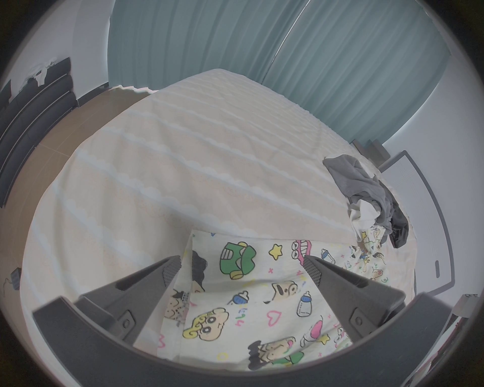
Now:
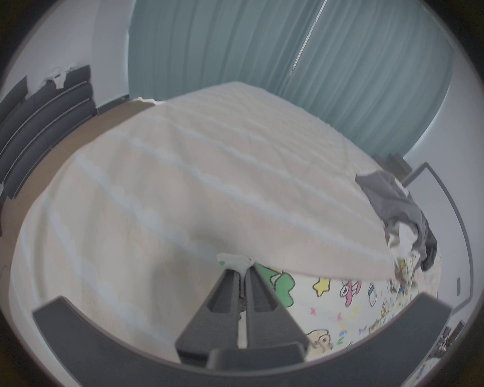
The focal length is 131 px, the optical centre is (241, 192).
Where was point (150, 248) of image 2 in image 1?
[154, 212]
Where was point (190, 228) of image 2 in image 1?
[180, 198]
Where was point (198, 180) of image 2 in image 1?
[183, 164]
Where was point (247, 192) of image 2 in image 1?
[220, 172]
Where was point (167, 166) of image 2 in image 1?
[160, 155]
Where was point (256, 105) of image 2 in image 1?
[234, 95]
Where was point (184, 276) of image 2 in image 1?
[178, 229]
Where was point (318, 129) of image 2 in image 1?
[293, 116]
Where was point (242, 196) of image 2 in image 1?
[217, 175]
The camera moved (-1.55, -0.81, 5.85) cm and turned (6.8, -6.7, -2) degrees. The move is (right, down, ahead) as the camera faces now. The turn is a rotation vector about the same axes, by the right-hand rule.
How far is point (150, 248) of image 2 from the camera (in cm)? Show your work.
Match in image 1: (154, 212)
Lens distortion: too large to triangulate
Depth by eye ≈ 9.1 cm
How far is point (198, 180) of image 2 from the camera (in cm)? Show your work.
Match in image 1: (183, 164)
Lens distortion: small
Without the rotation = (183, 164) rotated by (-6.8, 6.7, 2) degrees = (202, 179)
Parallax in x = 202 - 198 = 4 px, too small to triangulate
Depth by eye ≈ 14.8 cm
